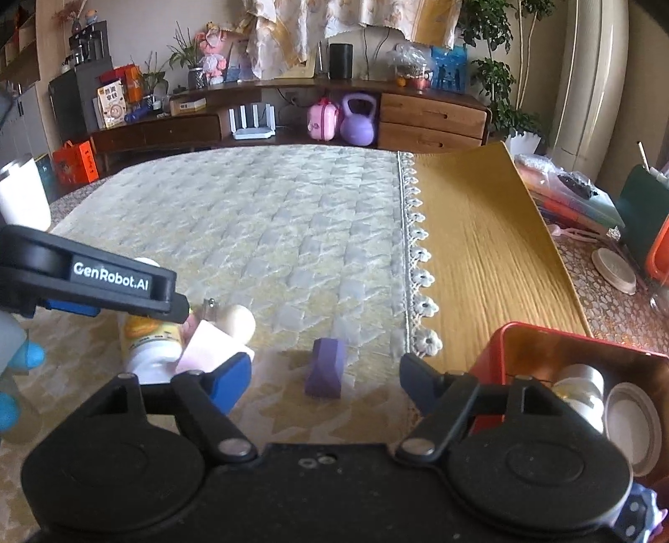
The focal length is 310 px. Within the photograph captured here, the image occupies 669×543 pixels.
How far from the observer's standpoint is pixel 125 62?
147.1cm

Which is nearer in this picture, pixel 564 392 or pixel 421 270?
pixel 564 392

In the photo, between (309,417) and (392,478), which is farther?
(309,417)

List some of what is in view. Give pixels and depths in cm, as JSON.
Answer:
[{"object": "yellow mat", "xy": [481, 251], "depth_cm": 30.0}]

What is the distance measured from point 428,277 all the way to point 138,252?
29.8 cm

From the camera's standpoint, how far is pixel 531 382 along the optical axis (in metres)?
0.077

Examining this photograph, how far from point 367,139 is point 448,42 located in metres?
0.668

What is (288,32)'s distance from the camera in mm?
1226

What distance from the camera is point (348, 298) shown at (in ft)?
0.816

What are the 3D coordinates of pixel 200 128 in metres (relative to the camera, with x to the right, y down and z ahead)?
(-0.721, -0.878, 1.486)

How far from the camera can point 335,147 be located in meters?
0.506

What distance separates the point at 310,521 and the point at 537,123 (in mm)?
1748

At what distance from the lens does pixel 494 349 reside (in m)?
0.139

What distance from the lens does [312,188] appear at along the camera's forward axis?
386 mm

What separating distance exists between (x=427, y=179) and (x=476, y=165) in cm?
9.3

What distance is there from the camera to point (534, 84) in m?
1.065

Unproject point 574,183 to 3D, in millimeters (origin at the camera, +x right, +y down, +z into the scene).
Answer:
(364, -151, 334)

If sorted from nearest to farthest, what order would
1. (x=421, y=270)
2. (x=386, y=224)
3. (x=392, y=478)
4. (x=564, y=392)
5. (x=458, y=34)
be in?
(x=392, y=478)
(x=564, y=392)
(x=421, y=270)
(x=386, y=224)
(x=458, y=34)
